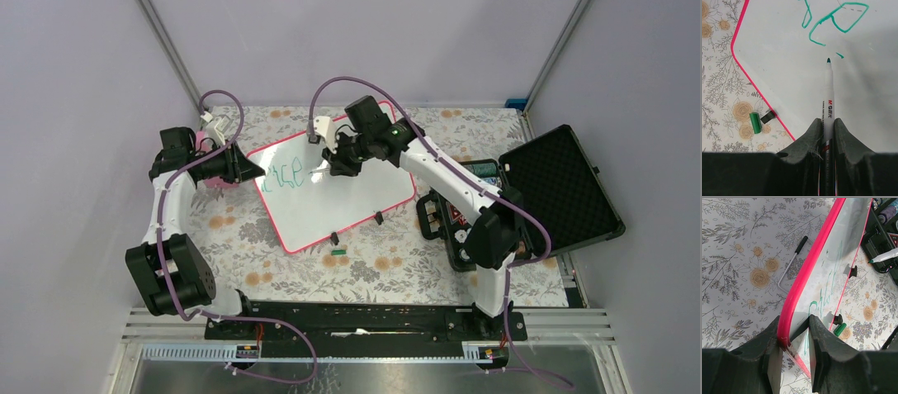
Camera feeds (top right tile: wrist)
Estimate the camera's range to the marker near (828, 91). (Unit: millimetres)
Around 139 mm.
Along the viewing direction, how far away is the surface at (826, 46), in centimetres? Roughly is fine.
The camera is 19 cm from the surface at (826, 46).
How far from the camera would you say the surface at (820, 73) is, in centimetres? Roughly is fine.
I'd estimate 22 cm.
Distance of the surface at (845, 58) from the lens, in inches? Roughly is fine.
Around 7 in.
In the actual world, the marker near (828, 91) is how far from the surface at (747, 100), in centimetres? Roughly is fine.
26 cm
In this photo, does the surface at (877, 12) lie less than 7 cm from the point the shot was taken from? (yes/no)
No.
